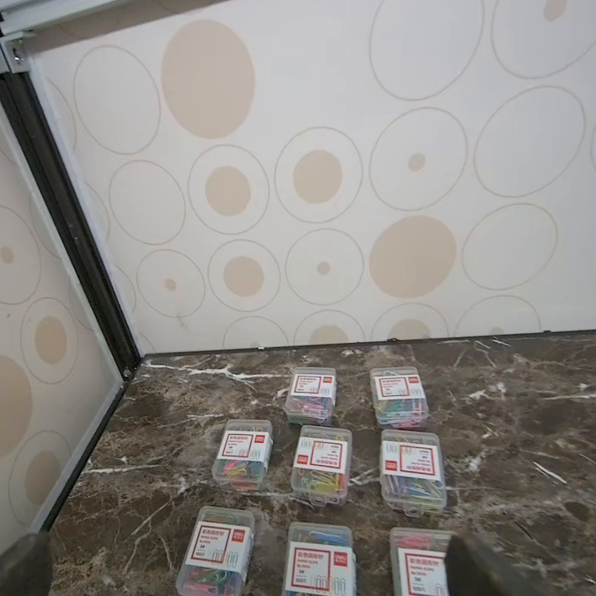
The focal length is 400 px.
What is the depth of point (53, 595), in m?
0.346
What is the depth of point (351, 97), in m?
0.426
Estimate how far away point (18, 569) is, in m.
0.082
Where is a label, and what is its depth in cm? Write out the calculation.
Location: (319, 564)
Edge pixels: (287, 566), (355, 575)
Apparent size = sqrt((355 - 287)^2 + (575 - 566)^2) = 69 px
Physical size ≈ 5.0 cm
Depth = focal length * physical size / apparent size = 400 * 5.0 / 69 = 29.0 cm
